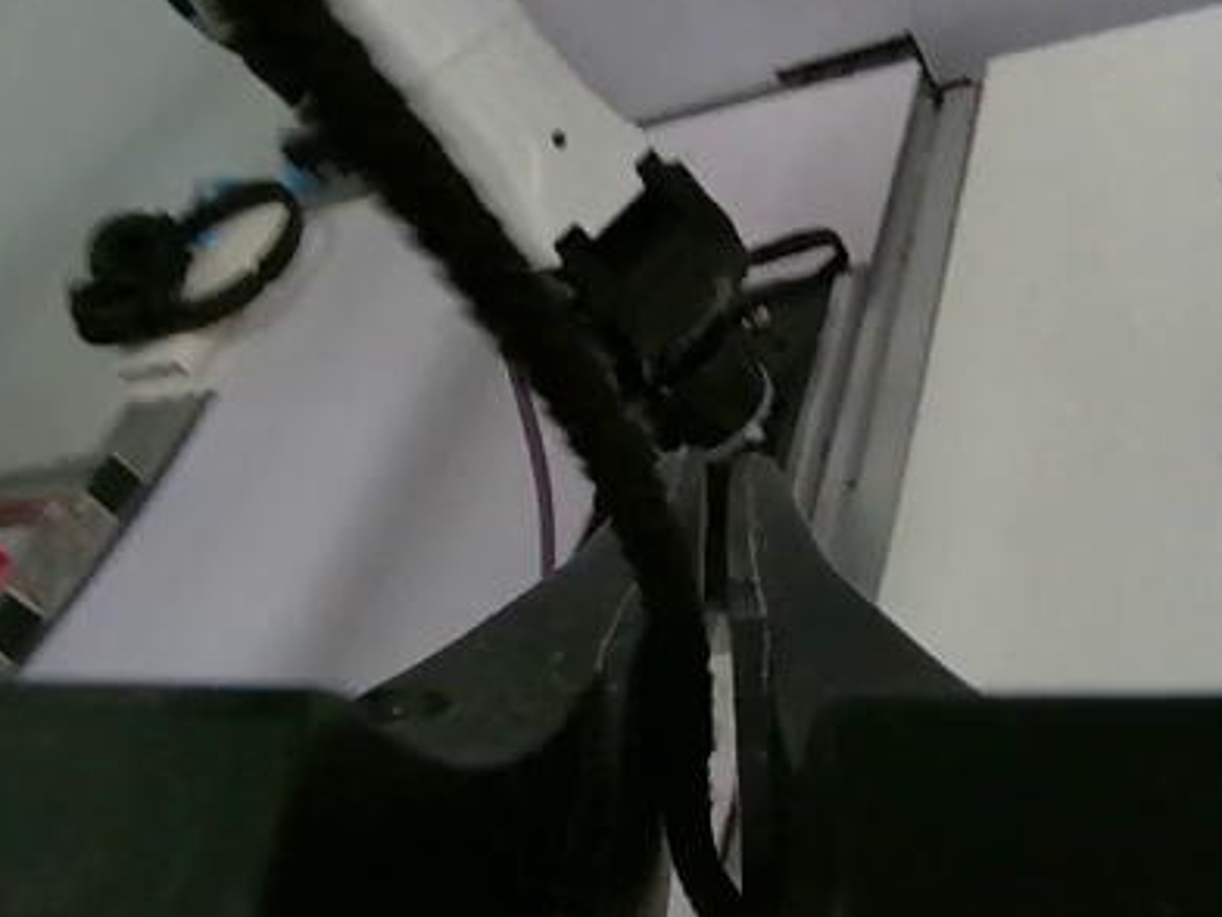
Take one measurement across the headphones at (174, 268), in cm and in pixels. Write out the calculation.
Actual size: about 17.2 cm
Opposite edges: (68, 296), (301, 235)
Size in pixels = sqrt((301 - 68)^2 + (296 - 235)^2) = 241 px
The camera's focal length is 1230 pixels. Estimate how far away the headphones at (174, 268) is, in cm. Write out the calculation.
Depth = focal length * actual size / size in pixels = 1230 * 17.2 / 241 = 87.8 cm
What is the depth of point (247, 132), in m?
2.707
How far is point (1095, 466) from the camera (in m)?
0.487
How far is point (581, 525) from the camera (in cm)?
59.7
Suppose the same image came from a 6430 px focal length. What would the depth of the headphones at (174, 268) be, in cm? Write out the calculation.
Depth = focal length * actual size / size in pixels = 6430 * 17.2 / 241 = 458.9 cm
